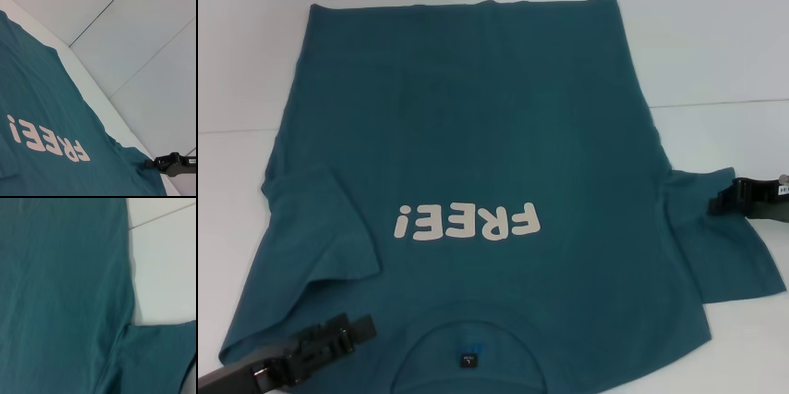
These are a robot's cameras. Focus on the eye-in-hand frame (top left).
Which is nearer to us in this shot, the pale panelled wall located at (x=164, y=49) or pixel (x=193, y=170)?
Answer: pixel (x=193, y=170)
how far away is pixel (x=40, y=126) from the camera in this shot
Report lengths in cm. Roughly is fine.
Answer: 38
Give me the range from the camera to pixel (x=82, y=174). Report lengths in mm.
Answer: 371
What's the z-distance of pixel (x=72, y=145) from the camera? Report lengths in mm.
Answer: 419
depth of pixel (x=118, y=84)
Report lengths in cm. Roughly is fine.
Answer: 105
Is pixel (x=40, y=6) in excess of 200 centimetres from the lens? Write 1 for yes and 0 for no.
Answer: 0
